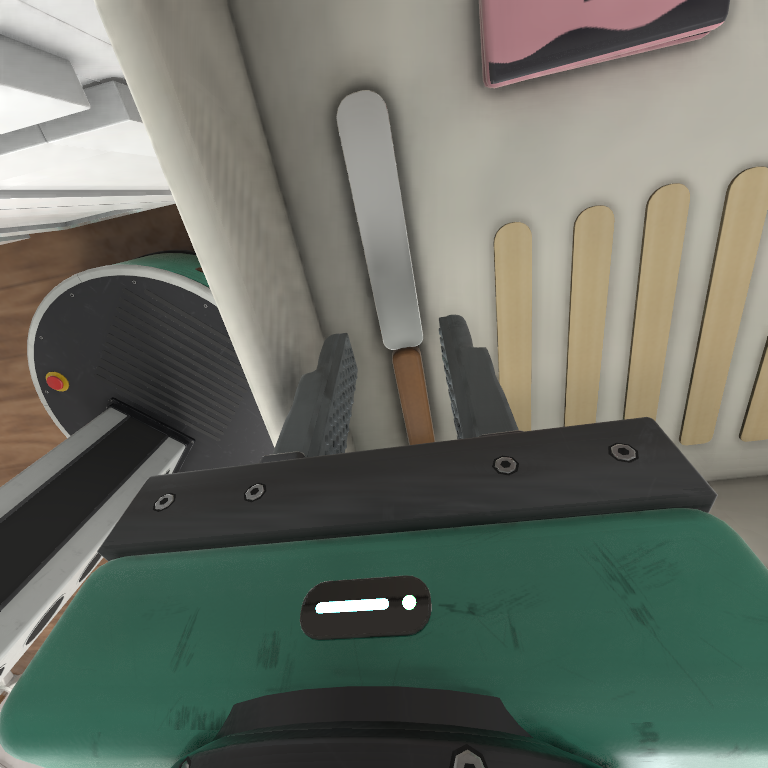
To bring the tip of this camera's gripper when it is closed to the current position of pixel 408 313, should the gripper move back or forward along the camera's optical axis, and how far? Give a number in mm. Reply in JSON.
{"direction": "forward", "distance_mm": 32}

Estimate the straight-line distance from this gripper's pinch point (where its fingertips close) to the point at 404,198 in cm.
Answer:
7.2

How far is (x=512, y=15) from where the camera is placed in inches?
5.34

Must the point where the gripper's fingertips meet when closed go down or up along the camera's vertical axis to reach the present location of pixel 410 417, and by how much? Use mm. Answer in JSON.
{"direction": "down", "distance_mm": 37}

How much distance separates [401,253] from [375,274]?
0.016m

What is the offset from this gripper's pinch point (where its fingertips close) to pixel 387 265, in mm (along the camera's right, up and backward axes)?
(-4, 41, -21)

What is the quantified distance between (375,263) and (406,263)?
0.050ft

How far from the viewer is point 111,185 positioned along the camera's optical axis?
0.451 m

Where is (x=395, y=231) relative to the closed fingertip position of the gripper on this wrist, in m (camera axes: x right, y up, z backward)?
(0.000, 0.055, -0.014)

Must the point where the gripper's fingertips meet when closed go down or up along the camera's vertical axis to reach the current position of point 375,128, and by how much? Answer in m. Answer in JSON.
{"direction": "up", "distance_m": 0.091}

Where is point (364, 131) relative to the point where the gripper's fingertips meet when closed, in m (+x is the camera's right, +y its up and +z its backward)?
(-0.014, 0.091, 0.004)

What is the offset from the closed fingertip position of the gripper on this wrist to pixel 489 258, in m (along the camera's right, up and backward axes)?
(0.048, 0.046, -0.024)

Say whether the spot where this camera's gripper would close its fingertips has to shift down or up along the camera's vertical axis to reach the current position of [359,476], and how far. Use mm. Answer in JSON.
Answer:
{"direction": "down", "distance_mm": 36}

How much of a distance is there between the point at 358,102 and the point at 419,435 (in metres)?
0.167

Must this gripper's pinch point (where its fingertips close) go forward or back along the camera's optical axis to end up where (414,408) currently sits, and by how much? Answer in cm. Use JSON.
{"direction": "forward", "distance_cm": 5.3}

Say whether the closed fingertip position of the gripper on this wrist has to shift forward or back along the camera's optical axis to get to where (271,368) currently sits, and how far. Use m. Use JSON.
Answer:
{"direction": "back", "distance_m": 0.025}

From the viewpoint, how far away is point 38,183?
35.8 centimetres

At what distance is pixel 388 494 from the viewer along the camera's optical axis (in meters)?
0.070

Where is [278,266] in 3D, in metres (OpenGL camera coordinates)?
(-0.045, 0.051, -0.161)

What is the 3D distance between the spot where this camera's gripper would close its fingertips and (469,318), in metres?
0.059
